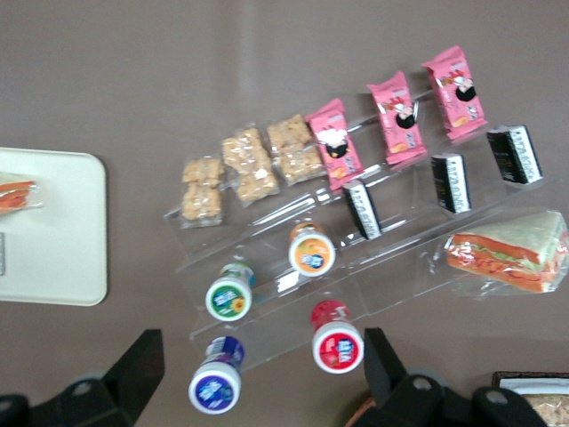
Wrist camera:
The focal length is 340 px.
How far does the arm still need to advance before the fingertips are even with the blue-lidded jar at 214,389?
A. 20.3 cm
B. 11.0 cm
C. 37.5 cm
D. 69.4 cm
A
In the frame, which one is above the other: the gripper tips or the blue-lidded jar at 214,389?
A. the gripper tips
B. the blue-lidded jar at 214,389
A
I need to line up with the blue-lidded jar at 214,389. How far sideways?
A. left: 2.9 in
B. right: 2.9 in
A
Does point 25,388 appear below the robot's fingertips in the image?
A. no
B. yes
B
